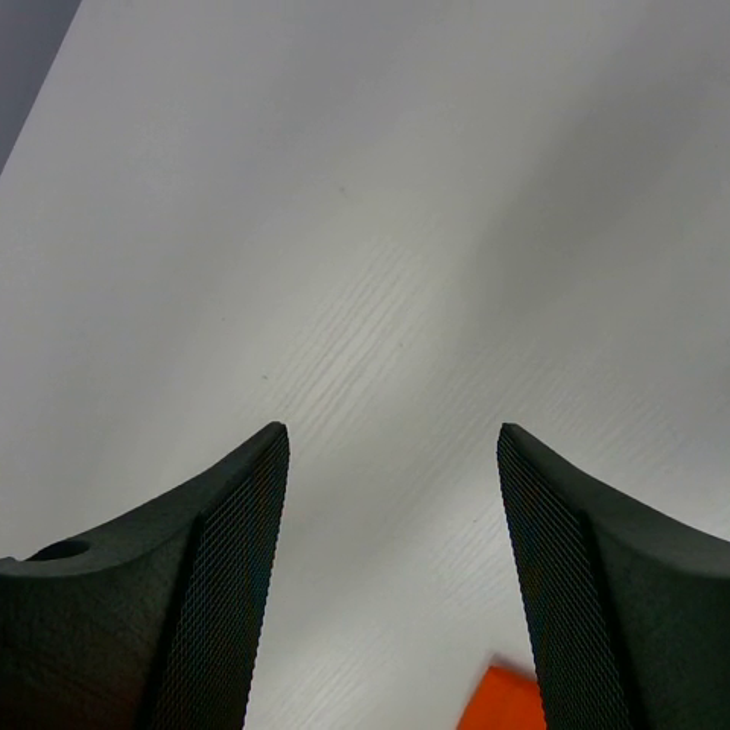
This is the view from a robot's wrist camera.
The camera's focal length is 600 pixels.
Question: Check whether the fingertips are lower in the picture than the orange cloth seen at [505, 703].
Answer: No.

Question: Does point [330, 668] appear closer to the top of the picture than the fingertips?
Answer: No.

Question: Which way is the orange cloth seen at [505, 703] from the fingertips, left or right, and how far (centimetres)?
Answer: Roughly 5.4 centimetres to the right.

